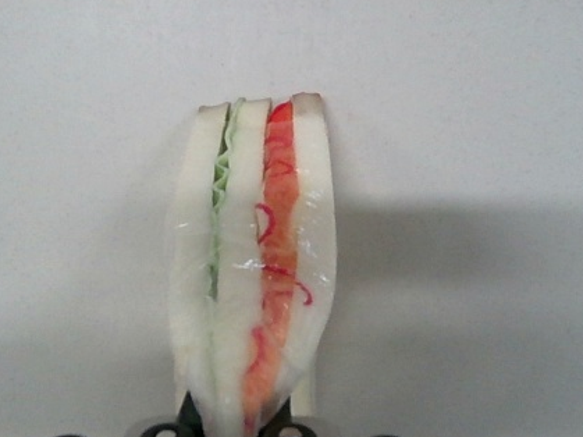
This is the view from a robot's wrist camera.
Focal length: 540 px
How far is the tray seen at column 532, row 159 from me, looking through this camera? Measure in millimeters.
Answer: Close to 213 millimeters.
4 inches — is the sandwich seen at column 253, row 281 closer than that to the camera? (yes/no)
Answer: no
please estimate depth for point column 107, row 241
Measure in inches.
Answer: Close to 9 inches.
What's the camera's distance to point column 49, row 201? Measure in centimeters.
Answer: Maybe 21 centimeters.
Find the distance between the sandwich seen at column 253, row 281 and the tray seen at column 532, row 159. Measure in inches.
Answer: Around 5 inches.
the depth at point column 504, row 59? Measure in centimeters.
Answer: Maybe 21 centimeters.
